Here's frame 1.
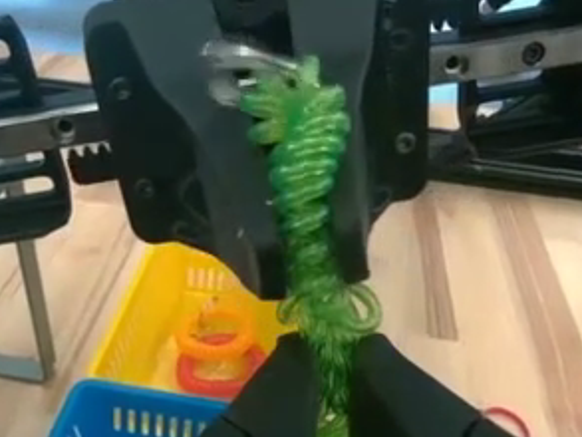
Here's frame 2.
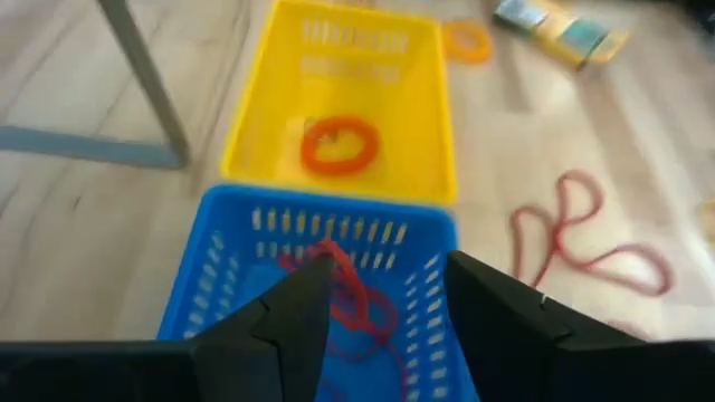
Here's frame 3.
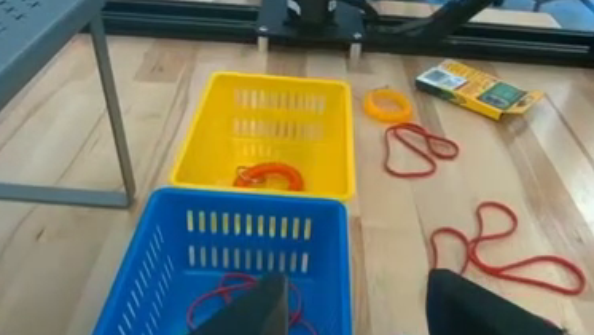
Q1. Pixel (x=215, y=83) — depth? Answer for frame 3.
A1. 0.423 m.

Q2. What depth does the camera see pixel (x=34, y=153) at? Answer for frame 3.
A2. 0.424 m.

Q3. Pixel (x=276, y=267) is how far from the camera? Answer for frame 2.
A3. 0.201 m.

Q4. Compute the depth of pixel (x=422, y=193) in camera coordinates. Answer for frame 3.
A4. 0.407 m.

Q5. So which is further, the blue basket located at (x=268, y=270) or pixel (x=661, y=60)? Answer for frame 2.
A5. Pixel (x=661, y=60).

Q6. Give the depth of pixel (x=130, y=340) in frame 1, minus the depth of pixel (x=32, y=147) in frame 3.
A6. -0.075 m.

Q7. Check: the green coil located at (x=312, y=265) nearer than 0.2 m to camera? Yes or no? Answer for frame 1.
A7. Yes.

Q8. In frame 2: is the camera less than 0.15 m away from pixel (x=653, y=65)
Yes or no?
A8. No.

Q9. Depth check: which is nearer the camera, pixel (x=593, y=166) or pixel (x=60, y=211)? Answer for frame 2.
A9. Pixel (x=60, y=211).

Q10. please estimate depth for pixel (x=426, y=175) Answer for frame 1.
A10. 0.163 m.

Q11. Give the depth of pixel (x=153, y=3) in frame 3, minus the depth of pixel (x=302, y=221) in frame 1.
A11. 0.559 m.

